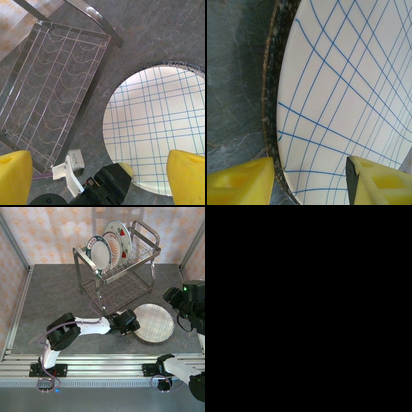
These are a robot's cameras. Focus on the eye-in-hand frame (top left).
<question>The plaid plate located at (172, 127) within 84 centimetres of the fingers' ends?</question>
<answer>Yep</answer>
